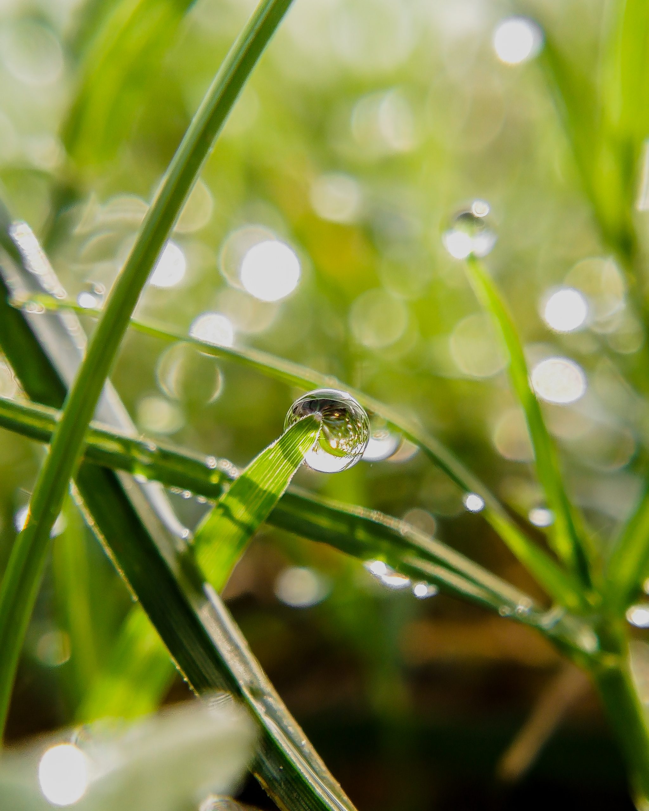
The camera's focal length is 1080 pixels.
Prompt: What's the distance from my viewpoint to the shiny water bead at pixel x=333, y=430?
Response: Approx. 36 mm

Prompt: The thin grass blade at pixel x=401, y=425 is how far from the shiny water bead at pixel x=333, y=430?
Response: Approx. 4 mm

